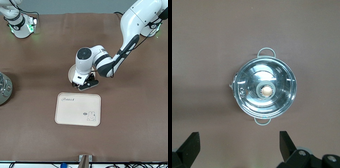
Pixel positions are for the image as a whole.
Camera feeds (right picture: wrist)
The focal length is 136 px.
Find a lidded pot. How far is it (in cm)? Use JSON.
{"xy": [264, 90], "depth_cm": 46.8}
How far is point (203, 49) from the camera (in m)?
0.630
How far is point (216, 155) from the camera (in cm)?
69.8
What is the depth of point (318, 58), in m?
0.638
